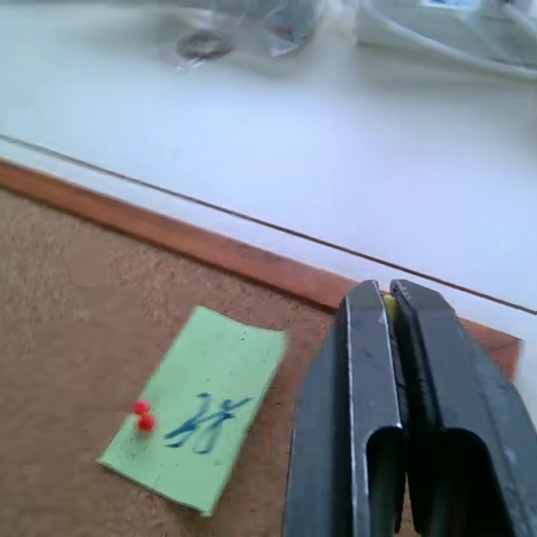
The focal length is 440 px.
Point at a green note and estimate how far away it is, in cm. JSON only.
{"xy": [205, 392], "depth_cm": 17.8}
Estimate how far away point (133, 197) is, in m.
0.25
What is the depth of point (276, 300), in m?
0.21
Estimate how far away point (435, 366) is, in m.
0.07
